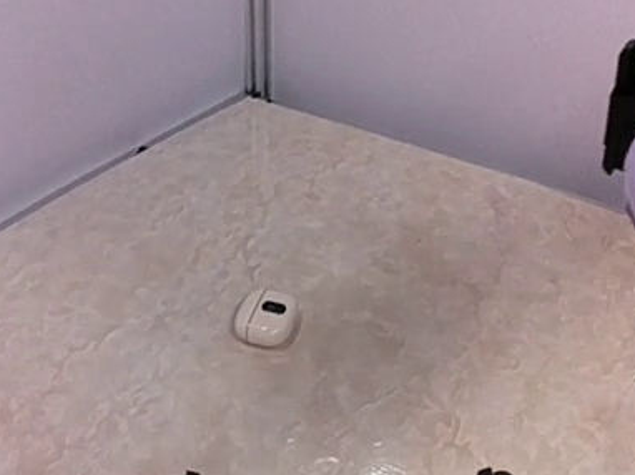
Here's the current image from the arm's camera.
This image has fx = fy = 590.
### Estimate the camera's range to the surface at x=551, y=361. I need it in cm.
Around 44.1 cm.

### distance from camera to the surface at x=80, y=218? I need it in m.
Around 0.594 m.

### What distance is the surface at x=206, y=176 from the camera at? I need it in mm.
Around 668 mm.

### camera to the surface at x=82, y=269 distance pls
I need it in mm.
Around 525 mm.

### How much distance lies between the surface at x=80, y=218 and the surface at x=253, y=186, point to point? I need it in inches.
Around 7.7 in.

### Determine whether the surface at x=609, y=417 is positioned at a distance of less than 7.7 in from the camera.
Nope.

